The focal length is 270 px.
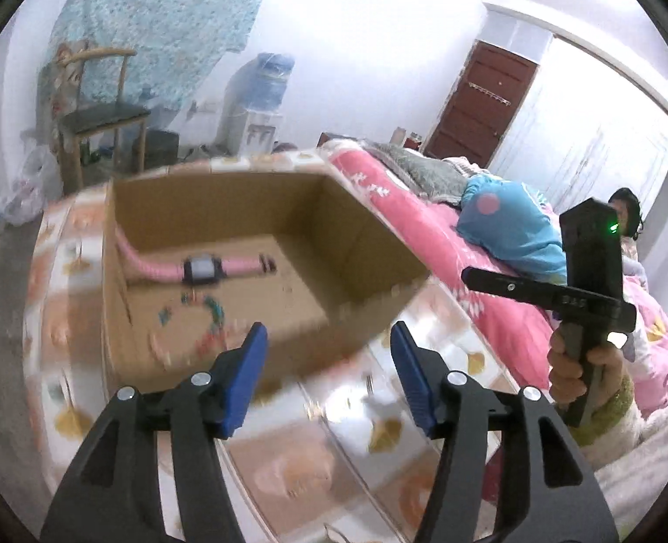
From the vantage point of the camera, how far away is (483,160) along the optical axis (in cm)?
232.0

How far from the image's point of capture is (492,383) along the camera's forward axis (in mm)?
328

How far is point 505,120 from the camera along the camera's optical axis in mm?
1990

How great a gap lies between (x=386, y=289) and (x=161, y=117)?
1744 mm

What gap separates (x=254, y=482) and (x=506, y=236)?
69.6 centimetres

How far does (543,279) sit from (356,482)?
0.626m

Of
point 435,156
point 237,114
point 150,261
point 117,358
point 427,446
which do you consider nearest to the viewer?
point 117,358

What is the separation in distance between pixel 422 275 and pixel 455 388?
0.226 m

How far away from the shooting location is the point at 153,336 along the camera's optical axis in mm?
220

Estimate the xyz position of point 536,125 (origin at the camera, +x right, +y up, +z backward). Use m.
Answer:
(1.974, 1.387, -1.755)

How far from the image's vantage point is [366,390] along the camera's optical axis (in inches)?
10.75

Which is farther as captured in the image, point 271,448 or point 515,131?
point 515,131

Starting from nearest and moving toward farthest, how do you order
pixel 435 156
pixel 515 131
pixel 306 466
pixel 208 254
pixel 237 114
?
pixel 306 466 → pixel 208 254 → pixel 237 114 → pixel 515 131 → pixel 435 156

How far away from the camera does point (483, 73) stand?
194.8 cm

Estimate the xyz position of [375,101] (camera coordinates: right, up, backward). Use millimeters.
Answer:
(369, 1478, -1986)

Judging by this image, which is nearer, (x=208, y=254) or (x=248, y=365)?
(x=248, y=365)

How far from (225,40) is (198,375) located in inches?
73.00

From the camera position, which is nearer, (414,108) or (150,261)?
(150,261)

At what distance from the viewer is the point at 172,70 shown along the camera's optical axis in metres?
1.042

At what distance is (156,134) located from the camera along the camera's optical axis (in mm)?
1109

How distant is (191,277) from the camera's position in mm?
275

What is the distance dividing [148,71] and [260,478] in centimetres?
185.7

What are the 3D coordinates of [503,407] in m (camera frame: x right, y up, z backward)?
(0.054, -0.044, -0.065)
